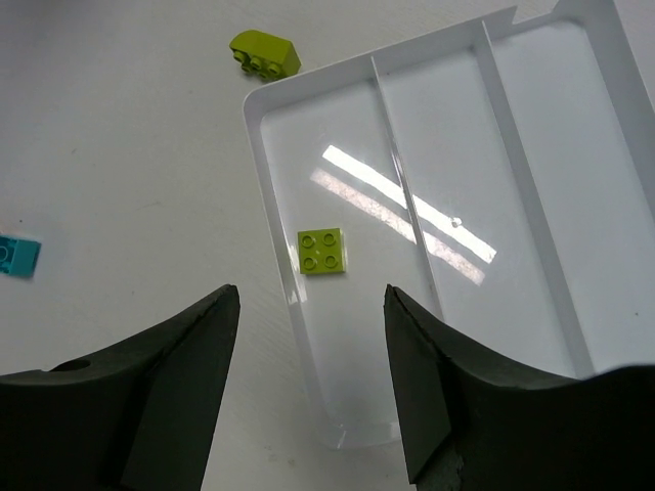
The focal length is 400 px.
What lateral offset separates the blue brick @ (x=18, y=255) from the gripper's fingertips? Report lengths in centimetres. 26.2 centimetres to the left
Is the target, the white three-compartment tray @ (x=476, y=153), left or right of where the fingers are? right
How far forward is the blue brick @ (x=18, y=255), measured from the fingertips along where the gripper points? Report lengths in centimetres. about 13.1 centimetres
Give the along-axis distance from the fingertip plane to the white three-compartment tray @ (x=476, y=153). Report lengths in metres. about 0.165 metres
